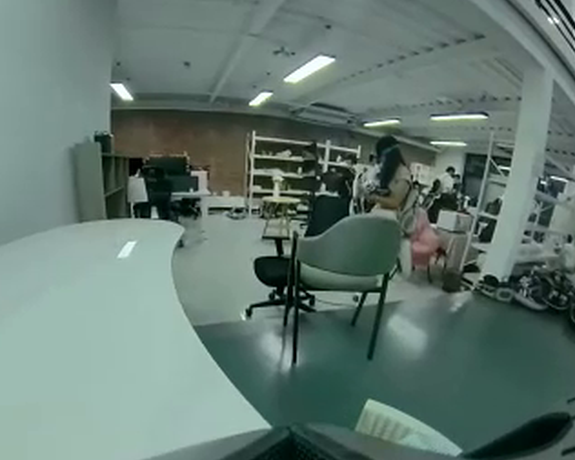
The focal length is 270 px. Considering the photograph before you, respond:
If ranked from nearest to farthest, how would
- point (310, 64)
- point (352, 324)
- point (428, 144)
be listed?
point (352, 324), point (310, 64), point (428, 144)

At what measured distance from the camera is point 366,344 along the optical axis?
152.4 centimetres

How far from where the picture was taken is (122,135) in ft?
18.074

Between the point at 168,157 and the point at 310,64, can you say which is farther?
the point at 168,157

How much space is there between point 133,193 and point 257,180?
3999 mm

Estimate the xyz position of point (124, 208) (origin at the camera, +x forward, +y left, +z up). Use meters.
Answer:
(1.858, 1.166, 0.197)

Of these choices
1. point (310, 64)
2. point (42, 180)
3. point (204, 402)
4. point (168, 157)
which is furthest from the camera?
point (168, 157)

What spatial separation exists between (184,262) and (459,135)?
5666 millimetres

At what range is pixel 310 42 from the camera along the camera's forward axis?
338.8 cm

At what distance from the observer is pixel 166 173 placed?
12.551ft

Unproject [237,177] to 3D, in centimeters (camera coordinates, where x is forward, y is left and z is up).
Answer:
(595.9, 106.0, 114.6)

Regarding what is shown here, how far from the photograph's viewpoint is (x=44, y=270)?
393 mm

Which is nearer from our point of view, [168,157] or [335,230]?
[335,230]

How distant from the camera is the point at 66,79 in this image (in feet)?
3.516

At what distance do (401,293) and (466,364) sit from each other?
1.460 meters

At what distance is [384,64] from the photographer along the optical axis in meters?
3.869

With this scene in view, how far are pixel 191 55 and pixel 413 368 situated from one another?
15.292 ft

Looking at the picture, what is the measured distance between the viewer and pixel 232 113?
571.4 centimetres

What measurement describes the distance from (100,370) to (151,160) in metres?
4.077

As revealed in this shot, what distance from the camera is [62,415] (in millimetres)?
142

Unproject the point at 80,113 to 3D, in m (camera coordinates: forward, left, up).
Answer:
(1.310, 1.107, 0.691)

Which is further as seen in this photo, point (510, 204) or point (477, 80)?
point (477, 80)

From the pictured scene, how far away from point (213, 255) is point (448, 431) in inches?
125.04
